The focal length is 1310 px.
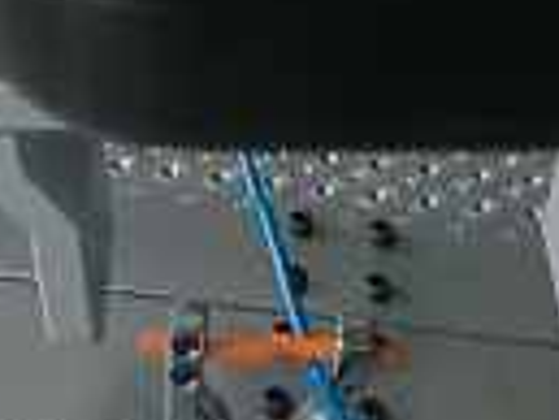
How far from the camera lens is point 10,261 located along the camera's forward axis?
0.459m

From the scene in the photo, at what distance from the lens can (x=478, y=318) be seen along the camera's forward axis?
455 millimetres

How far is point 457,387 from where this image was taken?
42.9cm

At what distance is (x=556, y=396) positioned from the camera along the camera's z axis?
0.429 m
